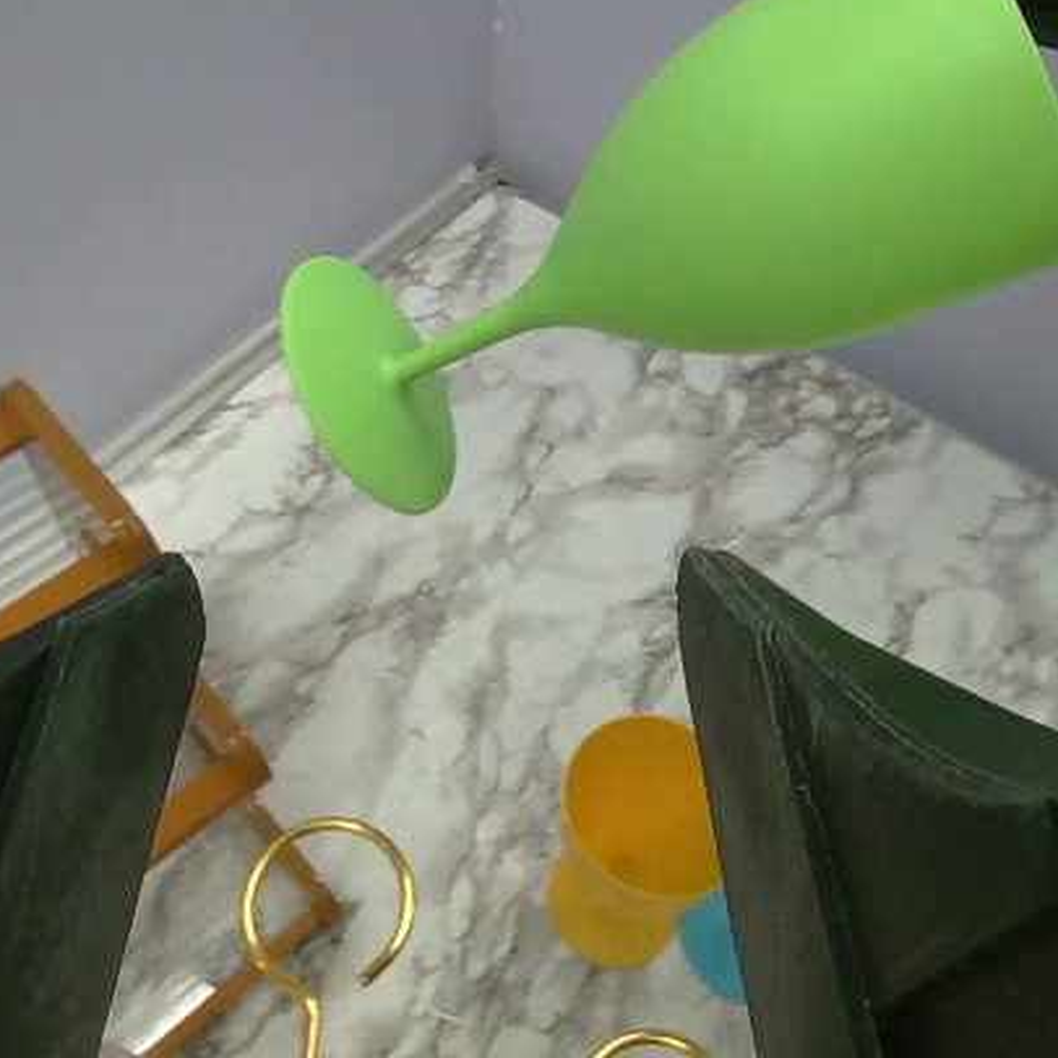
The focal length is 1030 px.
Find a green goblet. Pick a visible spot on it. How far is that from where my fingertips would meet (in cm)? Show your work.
Where the fingertips would meet: pixel (436, 573), depth ≈ 14.9 cm
Green goblet: pixel (850, 160), depth ≈ 18.8 cm
Ahead = object depth - fingertip depth = 18.8 - 14.9 = 3.9 cm
Right of the fingertips ≈ 7.5 cm
Down from the fingertips ≈ -7.1 cm
Distance = √(ahead² + right² + down²) = √(3.9² + 7.5² + (-7.1)²) = 11.0 cm
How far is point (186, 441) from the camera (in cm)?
76.4
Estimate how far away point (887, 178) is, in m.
0.187
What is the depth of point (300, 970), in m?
0.553
